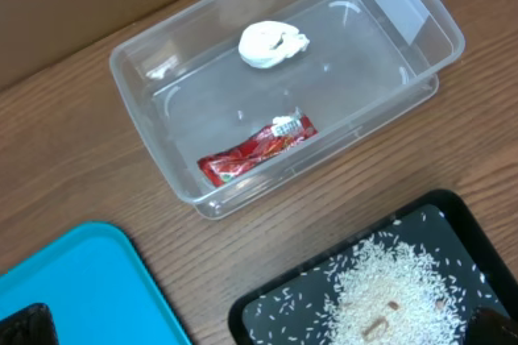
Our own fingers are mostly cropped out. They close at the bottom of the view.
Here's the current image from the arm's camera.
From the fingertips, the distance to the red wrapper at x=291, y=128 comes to 41 centimetres.
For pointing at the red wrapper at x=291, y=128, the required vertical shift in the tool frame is down.
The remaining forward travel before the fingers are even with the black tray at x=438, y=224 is 33 centimetres.
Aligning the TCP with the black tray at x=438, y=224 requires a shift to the right.
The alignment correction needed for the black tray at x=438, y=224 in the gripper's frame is 20 centimetres right and 18 centimetres down.
